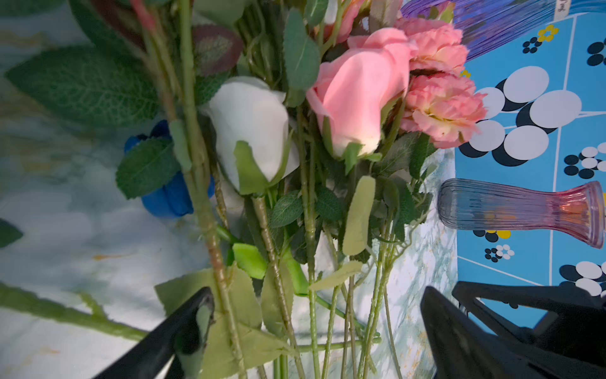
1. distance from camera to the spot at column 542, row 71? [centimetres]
The spot at column 542, row 71 sits about 49.7 centimetres away.
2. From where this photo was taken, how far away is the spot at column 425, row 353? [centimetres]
Looks like 41.4 centimetres.
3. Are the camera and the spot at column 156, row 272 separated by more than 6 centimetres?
Yep
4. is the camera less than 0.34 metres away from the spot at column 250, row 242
Yep
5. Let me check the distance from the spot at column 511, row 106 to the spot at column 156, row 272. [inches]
~29.9 inches
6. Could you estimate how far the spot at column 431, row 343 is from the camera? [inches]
That's 3.4 inches.
